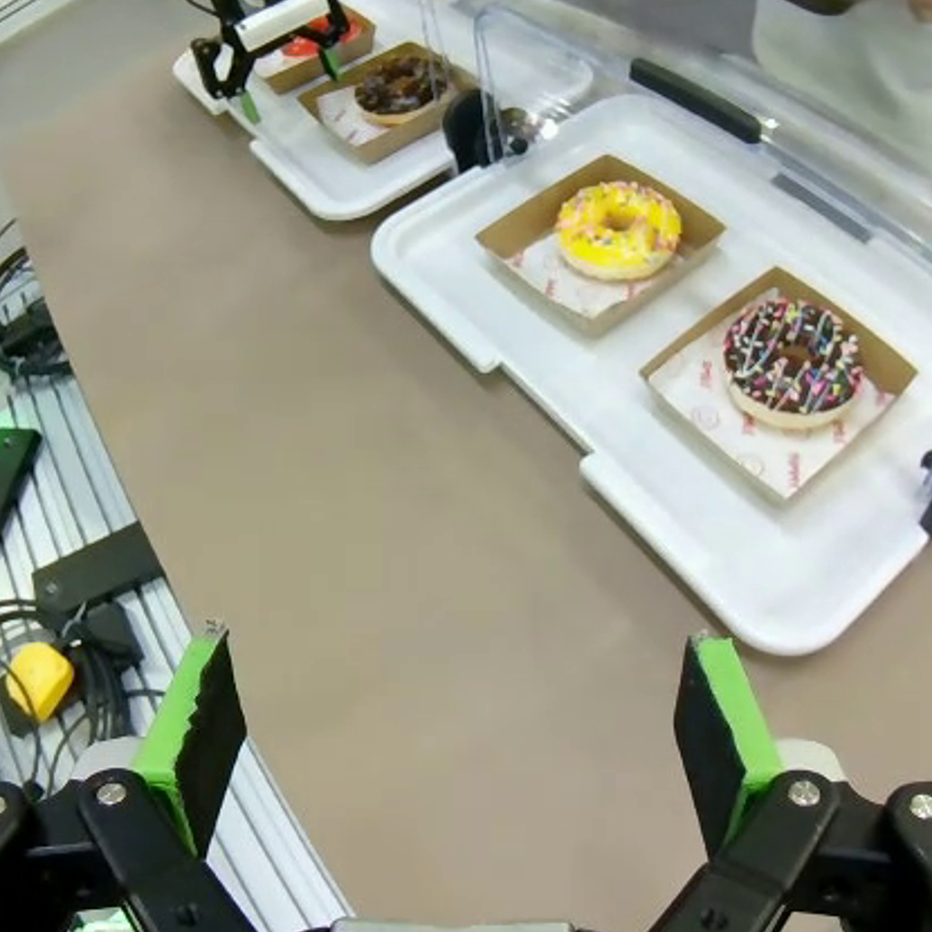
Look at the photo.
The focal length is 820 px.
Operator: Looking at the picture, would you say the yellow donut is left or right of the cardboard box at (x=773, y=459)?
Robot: Left
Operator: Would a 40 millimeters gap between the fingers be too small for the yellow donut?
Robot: Yes
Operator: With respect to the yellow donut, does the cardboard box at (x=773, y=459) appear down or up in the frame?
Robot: Down
